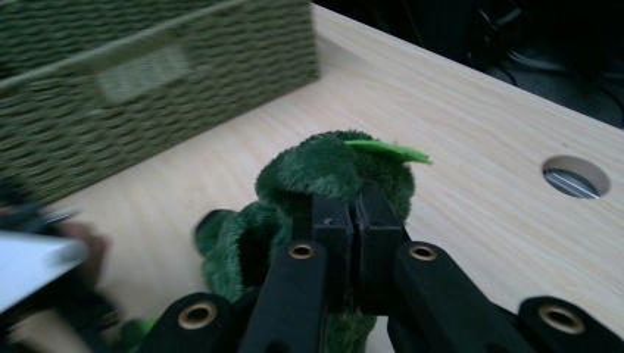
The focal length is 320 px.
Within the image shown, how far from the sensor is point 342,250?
0.255 feet

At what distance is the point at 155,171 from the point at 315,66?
22.6 cm

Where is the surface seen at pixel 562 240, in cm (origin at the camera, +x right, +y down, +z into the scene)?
(18.9, 4.8, 23.9)

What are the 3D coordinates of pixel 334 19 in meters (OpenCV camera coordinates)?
(0.039, -0.260, 0.529)

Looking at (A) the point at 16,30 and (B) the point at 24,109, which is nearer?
(B) the point at 24,109

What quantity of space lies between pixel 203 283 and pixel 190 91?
19.9cm

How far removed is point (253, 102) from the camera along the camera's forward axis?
38.5 centimetres

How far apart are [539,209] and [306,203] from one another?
237mm

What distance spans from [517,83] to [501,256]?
1560 millimetres

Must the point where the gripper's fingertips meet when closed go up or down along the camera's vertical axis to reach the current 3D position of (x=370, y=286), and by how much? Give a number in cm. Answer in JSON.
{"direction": "down", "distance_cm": 2.0}

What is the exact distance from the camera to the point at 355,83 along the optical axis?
403 millimetres

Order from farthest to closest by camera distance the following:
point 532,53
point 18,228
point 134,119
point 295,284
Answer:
point 532,53
point 134,119
point 18,228
point 295,284

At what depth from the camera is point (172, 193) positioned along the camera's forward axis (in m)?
0.32

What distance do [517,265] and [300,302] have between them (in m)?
0.23

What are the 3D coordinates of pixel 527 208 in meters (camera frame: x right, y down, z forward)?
(0.177, 0.026, 0.260)

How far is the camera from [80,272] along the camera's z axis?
0.16 metres

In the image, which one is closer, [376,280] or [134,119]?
[376,280]

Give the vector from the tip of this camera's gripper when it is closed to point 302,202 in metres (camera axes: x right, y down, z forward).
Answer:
(-0.012, 0.003, 0.002)

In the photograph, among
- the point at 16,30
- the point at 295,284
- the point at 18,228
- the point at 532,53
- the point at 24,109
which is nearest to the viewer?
the point at 295,284

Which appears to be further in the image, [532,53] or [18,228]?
[532,53]

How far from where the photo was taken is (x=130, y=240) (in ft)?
0.94

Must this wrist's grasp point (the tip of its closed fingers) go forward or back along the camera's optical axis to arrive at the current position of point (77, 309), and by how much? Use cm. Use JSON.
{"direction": "forward", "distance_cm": 4.7}

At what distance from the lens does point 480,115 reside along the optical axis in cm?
33.8

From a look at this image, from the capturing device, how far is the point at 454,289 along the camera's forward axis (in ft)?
0.20

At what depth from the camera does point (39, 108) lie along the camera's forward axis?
0.28 m

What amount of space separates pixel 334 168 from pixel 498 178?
23.9 cm

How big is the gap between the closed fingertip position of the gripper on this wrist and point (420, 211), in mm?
179
